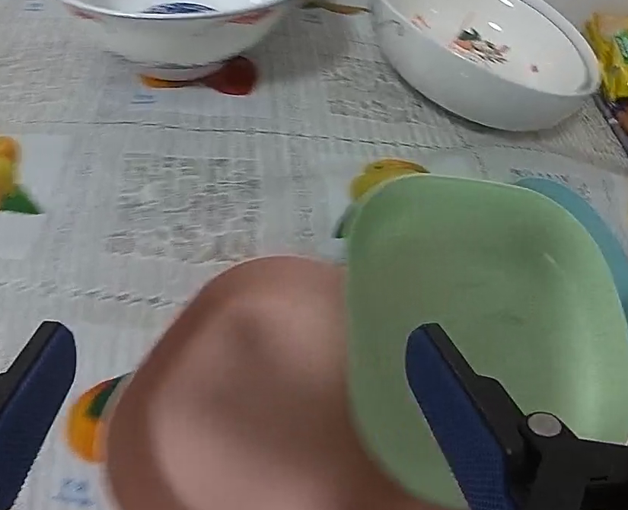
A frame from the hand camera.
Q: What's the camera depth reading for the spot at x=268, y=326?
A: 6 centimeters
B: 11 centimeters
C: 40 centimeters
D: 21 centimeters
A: D
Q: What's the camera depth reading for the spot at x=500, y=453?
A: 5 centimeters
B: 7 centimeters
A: B
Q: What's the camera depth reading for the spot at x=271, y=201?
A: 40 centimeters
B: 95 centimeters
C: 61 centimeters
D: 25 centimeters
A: D
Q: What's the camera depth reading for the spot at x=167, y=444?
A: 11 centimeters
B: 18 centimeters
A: B
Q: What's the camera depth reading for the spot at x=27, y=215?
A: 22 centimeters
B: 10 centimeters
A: A
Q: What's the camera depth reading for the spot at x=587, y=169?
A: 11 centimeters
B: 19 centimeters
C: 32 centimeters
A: C
